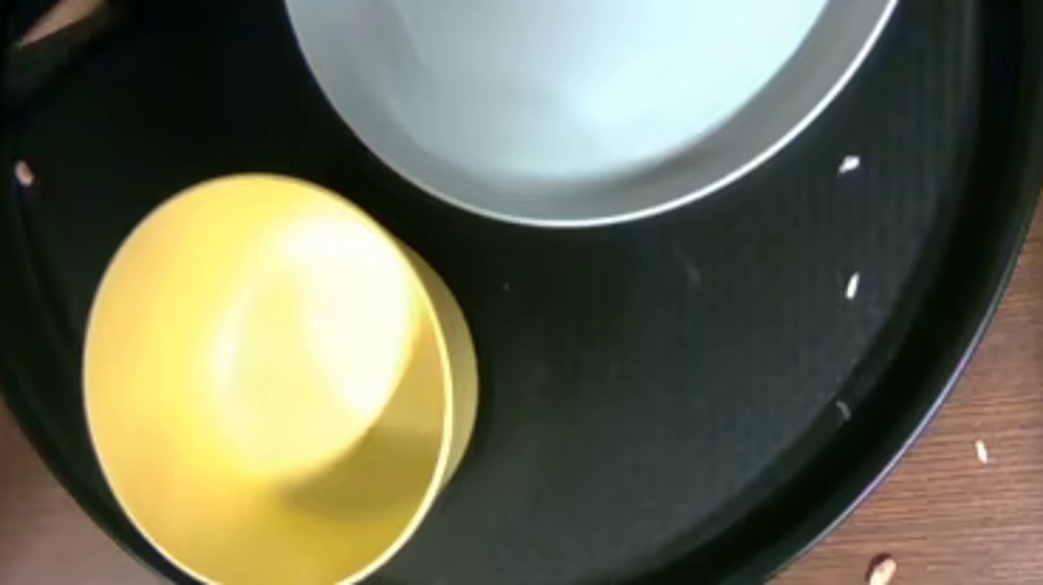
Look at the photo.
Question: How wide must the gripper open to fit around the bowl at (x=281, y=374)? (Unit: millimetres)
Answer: 118mm.

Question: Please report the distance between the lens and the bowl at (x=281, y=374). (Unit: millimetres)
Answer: 303mm.

